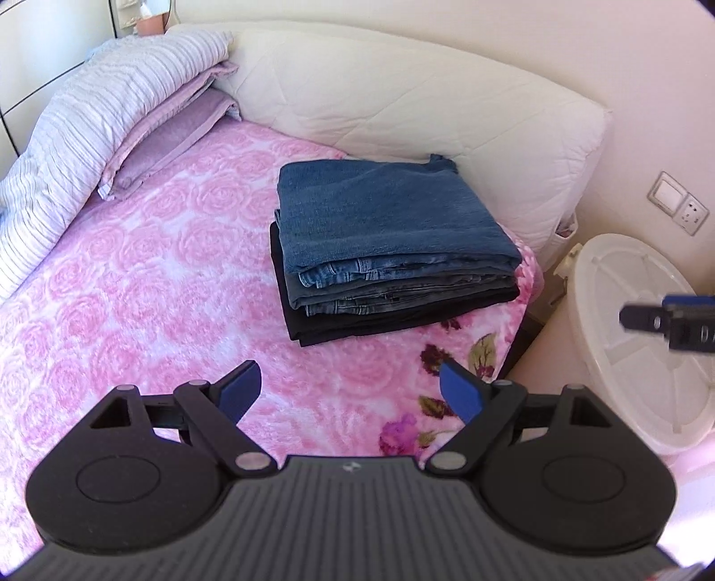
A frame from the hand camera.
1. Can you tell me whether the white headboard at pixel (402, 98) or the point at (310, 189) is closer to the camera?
point at (310, 189)
